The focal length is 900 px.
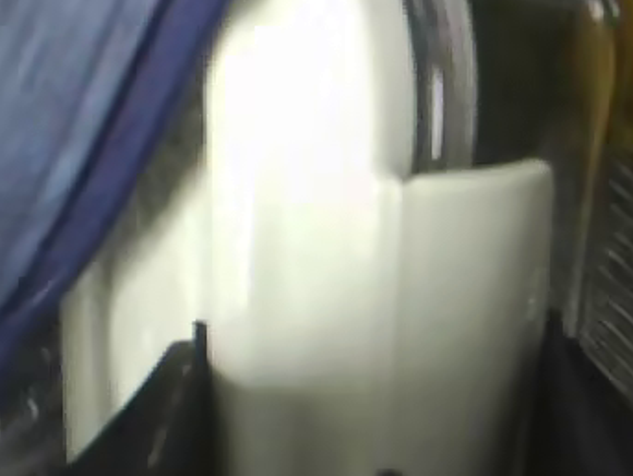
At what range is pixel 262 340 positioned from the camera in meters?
0.10

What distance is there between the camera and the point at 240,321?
0.10m

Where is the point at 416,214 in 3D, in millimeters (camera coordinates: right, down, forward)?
(11, -2, 95)

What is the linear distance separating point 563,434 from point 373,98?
0.04 metres

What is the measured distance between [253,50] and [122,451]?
43mm

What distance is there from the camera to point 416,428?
99 millimetres

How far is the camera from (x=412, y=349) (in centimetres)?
9.7

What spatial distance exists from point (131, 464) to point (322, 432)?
0.02m

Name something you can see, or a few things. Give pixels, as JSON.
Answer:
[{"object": "clear glass lunch box", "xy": [536, 67]}]

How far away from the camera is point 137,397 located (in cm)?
9.9

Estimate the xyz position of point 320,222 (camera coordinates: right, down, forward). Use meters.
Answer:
(0.000, -0.002, 0.097)

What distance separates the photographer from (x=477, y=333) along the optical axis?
100 mm

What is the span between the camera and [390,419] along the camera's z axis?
0.10m

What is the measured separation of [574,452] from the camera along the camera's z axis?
88 mm
